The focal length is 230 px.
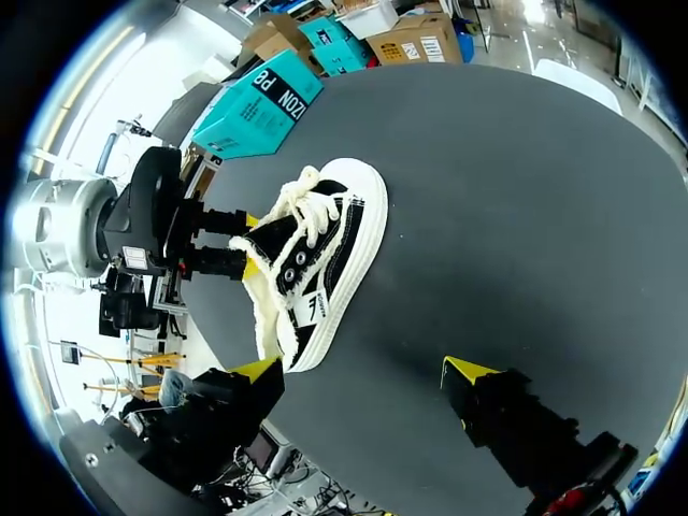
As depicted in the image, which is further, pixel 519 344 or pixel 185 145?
pixel 185 145

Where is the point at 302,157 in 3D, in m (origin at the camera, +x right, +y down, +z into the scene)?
(-0.101, -0.208, 0.358)

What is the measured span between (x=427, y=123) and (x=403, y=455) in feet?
1.364

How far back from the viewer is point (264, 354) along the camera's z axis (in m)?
0.237

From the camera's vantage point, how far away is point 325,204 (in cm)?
20.4

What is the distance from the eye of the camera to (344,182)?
22.3cm

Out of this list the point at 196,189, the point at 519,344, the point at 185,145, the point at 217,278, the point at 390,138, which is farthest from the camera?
the point at 185,145

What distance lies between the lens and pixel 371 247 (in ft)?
0.770

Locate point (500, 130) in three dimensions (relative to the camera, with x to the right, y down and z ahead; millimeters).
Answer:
(181, -184, 205)

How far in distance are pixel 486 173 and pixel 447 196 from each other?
5.6cm

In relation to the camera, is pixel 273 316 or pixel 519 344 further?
pixel 273 316

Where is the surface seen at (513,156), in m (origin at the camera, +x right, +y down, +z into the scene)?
(0.181, -0.138, 0.194)

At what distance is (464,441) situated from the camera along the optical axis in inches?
6.26

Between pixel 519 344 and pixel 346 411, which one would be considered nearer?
pixel 519 344

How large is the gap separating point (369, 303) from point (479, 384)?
177mm

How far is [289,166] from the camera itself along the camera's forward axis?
1.214 feet

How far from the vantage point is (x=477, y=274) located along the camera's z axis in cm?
19.5

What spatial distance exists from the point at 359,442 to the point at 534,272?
25.8 centimetres

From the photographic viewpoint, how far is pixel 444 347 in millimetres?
195

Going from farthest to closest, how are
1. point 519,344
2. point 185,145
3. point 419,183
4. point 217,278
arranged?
1. point 185,145
2. point 217,278
3. point 419,183
4. point 519,344

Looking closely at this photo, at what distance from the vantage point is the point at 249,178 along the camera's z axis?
17.13 inches

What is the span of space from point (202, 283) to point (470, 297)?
0.535 metres

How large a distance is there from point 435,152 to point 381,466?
0.380 meters
